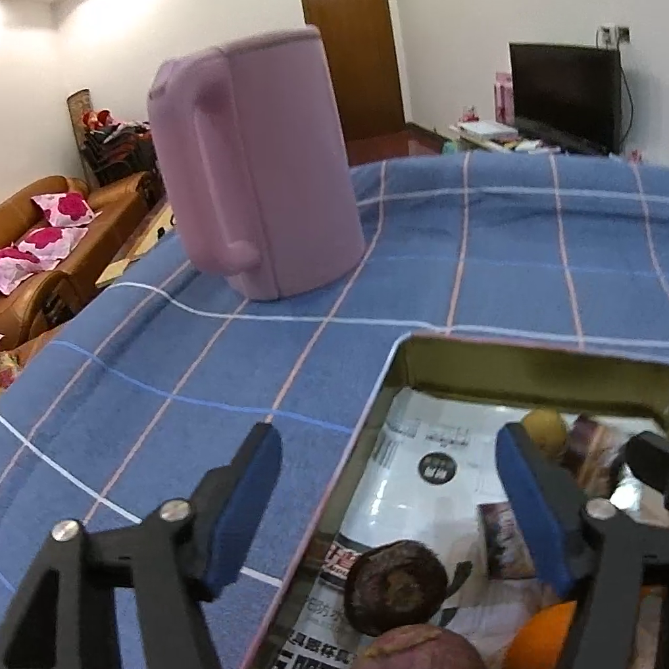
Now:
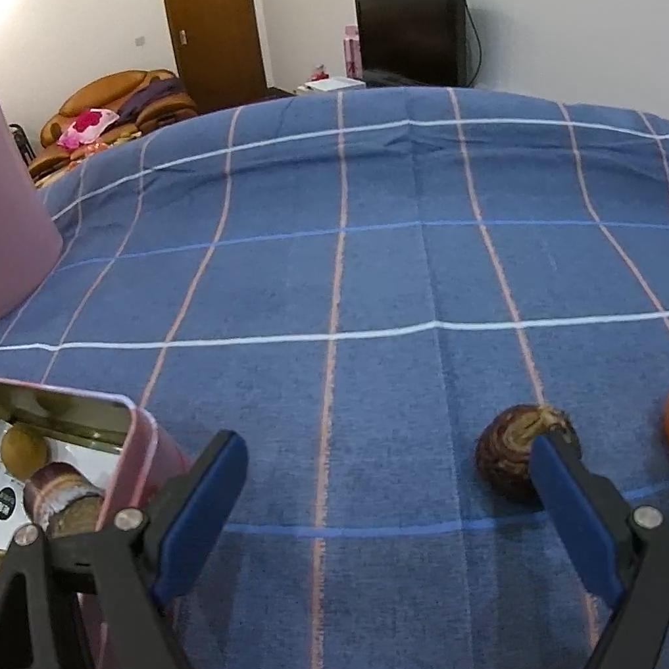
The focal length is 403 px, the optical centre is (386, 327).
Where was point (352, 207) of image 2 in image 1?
[660, 259]
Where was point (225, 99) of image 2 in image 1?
[368, 127]
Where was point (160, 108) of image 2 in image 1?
hidden
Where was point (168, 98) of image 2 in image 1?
hidden
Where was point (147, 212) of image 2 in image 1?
[477, 226]
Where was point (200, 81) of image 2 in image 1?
[345, 106]
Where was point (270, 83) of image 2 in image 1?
[408, 117]
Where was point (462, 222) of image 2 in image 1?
out of view
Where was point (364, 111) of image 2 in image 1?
[657, 184]
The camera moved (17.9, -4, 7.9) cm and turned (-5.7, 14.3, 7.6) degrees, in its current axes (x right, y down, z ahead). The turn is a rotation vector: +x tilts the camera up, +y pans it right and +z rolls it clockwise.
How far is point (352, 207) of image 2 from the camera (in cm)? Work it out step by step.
Same point in image 1: (660, 259)
Lens distortion: too large to triangulate
Depth ≈ 26.4 cm
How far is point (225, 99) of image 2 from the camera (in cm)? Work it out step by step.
Same point in image 1: (368, 127)
Lens distortion: too large to triangulate
Depth ≈ 344.4 cm
